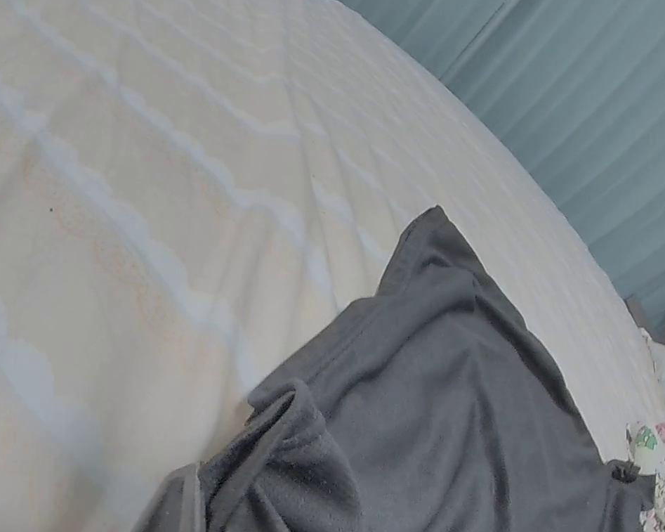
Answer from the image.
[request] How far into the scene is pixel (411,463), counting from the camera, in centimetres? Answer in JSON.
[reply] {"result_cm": 17.6}
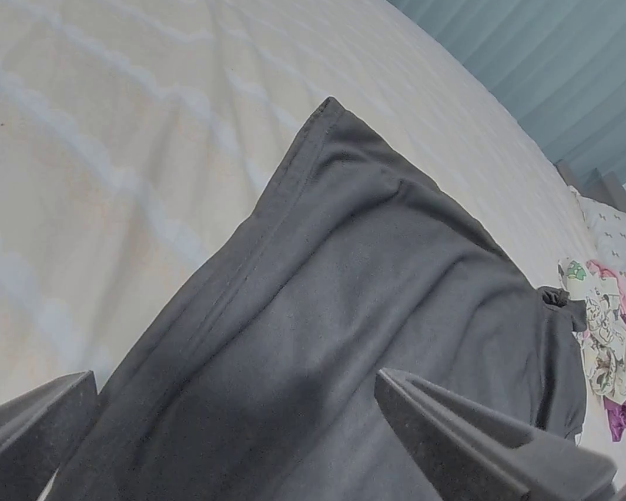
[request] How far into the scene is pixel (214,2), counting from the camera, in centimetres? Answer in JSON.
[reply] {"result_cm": 27.3}
